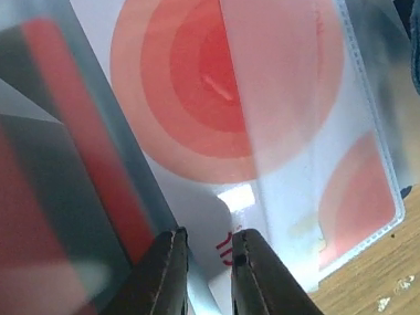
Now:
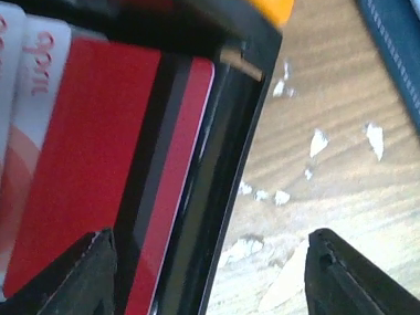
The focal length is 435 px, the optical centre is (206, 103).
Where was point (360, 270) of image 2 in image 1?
on the gripper
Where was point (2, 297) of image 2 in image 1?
on the gripper
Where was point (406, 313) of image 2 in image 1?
on the gripper
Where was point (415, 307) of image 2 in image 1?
on the gripper
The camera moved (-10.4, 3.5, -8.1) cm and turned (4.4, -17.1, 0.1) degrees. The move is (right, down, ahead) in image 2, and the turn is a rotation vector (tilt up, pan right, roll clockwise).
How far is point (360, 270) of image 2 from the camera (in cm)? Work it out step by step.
Match in image 1: it moves with the camera, so can't triangulate
Estimated depth ≈ 7.3 cm
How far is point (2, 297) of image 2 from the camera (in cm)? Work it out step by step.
Match in image 1: it moves with the camera, so can't triangulate
Estimated depth ≈ 13.3 cm
